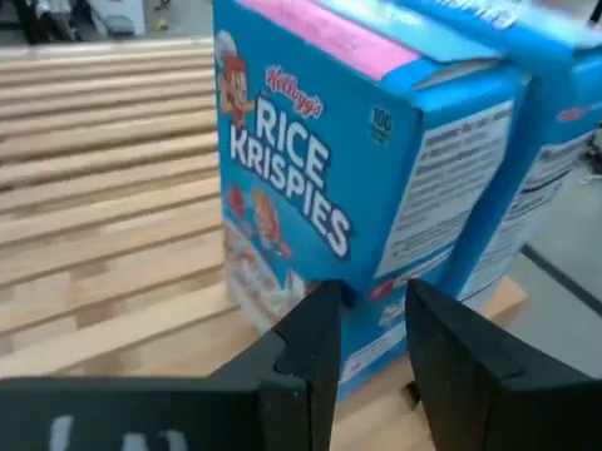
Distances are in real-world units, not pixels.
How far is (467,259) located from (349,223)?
47mm

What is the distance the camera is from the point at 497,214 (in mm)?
109

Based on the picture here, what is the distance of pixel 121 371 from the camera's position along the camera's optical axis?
0.514 feet

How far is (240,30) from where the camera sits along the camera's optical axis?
0.352 feet

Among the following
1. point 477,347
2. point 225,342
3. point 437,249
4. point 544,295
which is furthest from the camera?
point 544,295

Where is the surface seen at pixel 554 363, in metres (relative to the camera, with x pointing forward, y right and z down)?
(0.059, 0.040, 0.022)

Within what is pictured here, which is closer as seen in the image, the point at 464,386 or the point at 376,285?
the point at 464,386

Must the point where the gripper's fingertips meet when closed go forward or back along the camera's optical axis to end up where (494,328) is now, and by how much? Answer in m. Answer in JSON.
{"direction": "back", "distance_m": 0.035}

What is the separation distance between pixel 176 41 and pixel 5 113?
18.9 cm

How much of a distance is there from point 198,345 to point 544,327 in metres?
1.605

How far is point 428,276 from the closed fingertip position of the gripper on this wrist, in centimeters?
2.0

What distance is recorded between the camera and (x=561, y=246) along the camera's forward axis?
1.770 meters

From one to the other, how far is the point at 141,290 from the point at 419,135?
15.1 cm

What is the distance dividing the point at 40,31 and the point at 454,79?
4.809ft

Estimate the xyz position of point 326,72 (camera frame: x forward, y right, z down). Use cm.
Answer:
(8.7, 0.6, -3.3)

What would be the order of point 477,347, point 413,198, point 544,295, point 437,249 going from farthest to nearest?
point 544,295 → point 437,249 → point 413,198 → point 477,347

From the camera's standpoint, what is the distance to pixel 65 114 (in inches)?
11.75

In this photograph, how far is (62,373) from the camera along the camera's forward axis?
6.15 inches

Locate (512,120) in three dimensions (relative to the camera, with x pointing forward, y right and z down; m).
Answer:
(0.090, 0.049, -0.024)

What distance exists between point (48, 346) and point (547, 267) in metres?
1.902

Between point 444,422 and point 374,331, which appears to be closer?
point 444,422

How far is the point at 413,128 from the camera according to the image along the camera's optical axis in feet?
0.244

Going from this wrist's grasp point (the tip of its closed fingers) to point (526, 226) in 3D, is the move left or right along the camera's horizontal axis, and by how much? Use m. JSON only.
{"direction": "right", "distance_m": 0.053}

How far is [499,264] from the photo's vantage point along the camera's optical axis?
136 millimetres

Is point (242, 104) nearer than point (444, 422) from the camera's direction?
No

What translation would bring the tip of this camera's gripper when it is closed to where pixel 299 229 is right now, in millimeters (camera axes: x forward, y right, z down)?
(10, -20, -18)

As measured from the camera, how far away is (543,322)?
56.63 inches
